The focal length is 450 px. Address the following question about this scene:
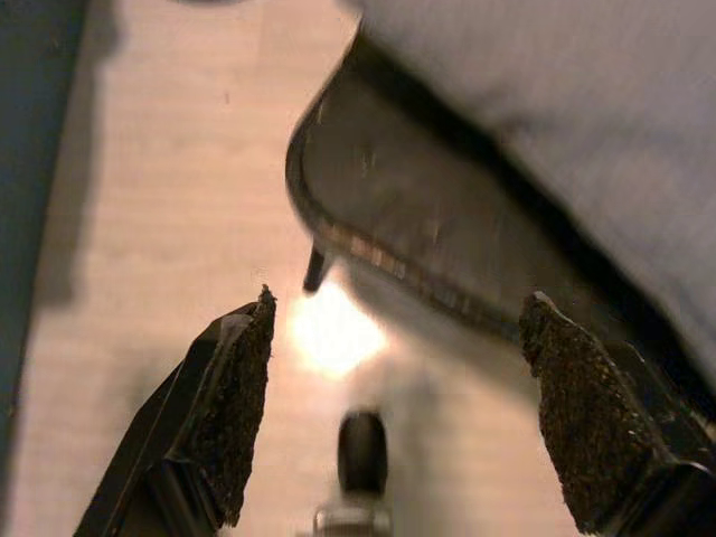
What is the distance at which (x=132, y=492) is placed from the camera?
2.55 inches

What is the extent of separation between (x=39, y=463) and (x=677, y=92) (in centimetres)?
82.4

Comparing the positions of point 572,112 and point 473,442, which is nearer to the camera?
point 572,112

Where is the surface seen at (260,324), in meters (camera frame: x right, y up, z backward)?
(-0.022, -0.014, -0.101)

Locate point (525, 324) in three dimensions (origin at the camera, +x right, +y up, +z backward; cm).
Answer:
(4.3, -1.6, -11.6)

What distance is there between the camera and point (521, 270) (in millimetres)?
273

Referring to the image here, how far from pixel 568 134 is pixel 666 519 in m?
0.171

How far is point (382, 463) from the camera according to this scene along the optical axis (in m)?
0.600

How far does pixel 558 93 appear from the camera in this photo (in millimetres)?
200

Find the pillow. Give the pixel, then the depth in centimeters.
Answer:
(559, 101), 20.0 centimeters

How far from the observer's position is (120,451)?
0.072 m

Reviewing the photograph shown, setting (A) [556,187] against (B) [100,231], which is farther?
(B) [100,231]

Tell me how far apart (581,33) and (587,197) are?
0.072 metres

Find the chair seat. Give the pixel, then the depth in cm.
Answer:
[380, 235], 28.3 cm

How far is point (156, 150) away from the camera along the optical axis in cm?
75.8

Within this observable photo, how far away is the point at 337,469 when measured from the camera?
638mm

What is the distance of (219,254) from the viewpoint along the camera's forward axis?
0.700 metres

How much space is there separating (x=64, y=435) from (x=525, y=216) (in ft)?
2.305

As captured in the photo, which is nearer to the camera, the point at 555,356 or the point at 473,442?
the point at 555,356
